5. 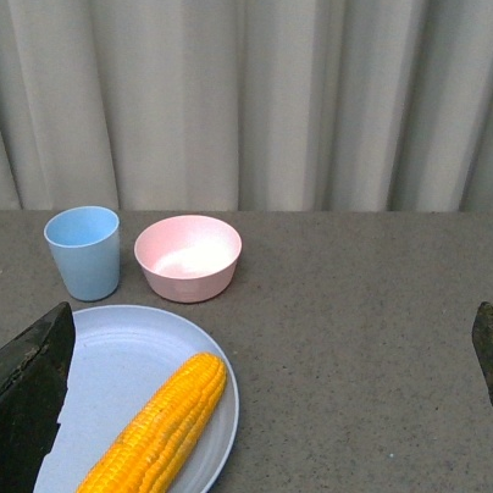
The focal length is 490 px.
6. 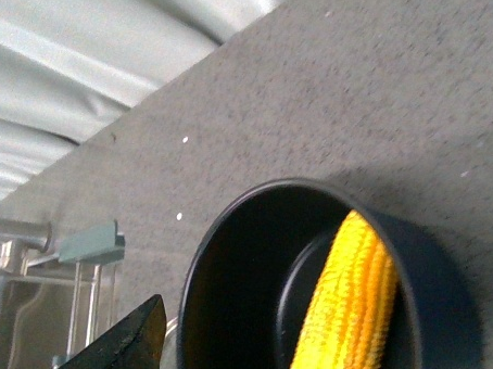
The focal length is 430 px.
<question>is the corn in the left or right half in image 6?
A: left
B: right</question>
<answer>B</answer>
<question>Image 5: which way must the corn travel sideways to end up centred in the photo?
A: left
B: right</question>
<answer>B</answer>
